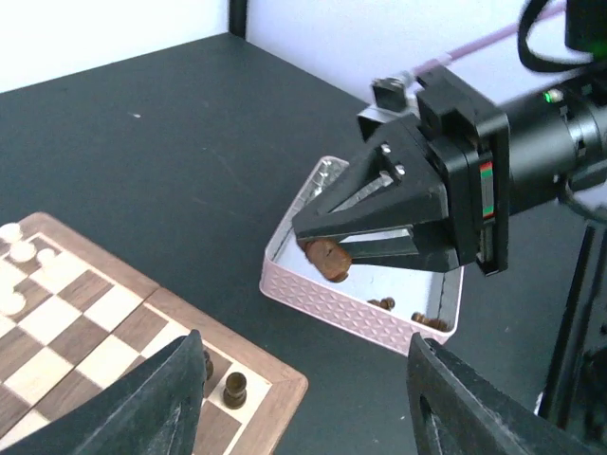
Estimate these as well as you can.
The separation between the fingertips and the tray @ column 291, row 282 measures 220 mm.
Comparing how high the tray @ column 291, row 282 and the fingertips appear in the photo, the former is higher.
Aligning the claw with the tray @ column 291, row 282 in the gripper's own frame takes 15 mm left and 104 mm down.
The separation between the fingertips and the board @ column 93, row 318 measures 245 mm.
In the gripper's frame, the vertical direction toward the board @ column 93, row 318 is down.
